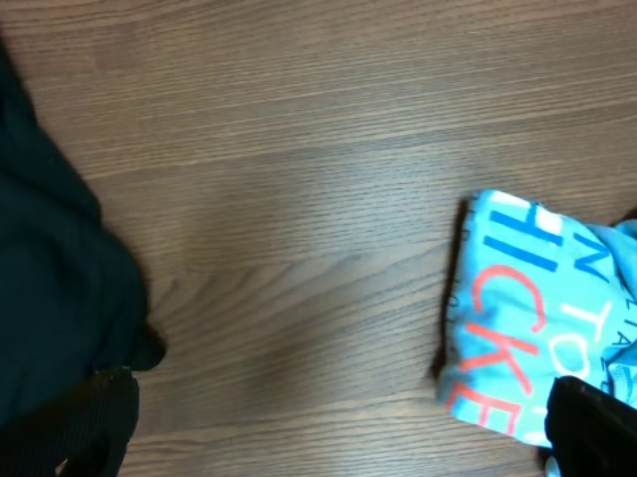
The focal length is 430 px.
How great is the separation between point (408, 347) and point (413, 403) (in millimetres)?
47

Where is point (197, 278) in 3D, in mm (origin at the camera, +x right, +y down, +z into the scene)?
(-97, 33, 353)

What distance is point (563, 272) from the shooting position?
314 mm

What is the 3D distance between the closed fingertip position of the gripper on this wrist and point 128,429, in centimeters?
4.7

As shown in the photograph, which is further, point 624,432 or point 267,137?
point 267,137

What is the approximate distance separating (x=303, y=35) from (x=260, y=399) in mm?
300

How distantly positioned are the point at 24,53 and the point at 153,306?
0.226 m

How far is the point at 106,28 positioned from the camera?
355 mm

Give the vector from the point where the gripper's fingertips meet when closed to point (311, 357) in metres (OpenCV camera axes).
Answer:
(-0.011, 0.063, 0.257)

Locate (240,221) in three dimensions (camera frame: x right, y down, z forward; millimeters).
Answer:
(-62, -13, 354)

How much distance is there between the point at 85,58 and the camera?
0.355m

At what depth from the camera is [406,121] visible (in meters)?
0.354

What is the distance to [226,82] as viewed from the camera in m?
0.355

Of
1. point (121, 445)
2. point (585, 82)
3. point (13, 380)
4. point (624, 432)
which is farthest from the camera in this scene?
point (585, 82)

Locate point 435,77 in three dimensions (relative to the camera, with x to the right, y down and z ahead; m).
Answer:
(0.098, -0.135, 0.354)

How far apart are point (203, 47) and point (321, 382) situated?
289mm

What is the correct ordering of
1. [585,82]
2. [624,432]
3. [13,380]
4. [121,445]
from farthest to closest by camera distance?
1. [585,82]
2. [13,380]
3. [121,445]
4. [624,432]

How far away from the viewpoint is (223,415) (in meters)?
0.352

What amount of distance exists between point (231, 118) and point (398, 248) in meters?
0.172

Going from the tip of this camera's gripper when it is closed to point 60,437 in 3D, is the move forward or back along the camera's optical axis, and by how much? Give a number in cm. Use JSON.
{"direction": "back", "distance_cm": 2.2}

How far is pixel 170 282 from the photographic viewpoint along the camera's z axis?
1.159 ft

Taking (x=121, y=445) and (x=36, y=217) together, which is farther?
(x=36, y=217)

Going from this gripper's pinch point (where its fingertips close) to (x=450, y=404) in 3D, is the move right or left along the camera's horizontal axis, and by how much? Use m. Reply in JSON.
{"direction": "right", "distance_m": 0.095}

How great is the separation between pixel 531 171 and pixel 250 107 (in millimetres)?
240

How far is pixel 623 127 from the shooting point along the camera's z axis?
0.353 meters

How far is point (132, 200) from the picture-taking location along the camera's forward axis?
1.162ft

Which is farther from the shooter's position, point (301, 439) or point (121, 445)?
point (301, 439)
